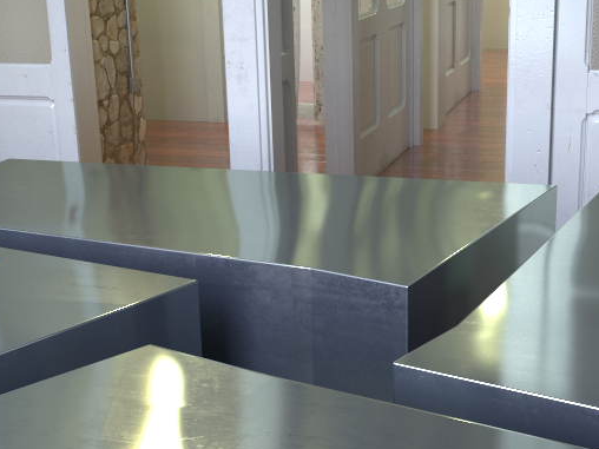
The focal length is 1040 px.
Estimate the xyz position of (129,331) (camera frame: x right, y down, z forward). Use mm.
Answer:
(-223, 140, 1358)

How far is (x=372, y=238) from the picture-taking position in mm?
1603

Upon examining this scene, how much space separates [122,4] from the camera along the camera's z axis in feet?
15.5

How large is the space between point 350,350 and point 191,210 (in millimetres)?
458

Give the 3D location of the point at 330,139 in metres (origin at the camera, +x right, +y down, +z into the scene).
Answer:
(0.13, -0.34, 4.23)

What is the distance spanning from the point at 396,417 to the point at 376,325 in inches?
16.2

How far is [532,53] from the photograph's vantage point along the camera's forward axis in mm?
2707

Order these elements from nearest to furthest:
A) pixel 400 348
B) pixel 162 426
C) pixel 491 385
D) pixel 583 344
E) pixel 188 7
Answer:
1. pixel 162 426
2. pixel 491 385
3. pixel 583 344
4. pixel 400 348
5. pixel 188 7

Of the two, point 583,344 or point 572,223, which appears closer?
point 583,344

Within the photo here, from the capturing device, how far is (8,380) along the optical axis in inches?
48.4

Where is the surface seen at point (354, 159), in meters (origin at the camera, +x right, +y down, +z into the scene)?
(0.22, -0.26, 4.23)

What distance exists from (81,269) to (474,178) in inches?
132

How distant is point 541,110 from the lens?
108 inches

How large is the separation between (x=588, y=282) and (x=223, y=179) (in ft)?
2.71

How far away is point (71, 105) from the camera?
3.21 meters

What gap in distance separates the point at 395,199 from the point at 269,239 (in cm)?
30

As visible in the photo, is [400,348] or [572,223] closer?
[400,348]

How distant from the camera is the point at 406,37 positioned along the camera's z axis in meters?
5.11

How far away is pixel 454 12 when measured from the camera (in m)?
6.26

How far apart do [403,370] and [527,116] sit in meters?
1.73

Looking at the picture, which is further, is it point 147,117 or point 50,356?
point 147,117

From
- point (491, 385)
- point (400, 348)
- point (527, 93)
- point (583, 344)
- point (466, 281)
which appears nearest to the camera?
point (491, 385)

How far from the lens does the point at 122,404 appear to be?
42.2 inches
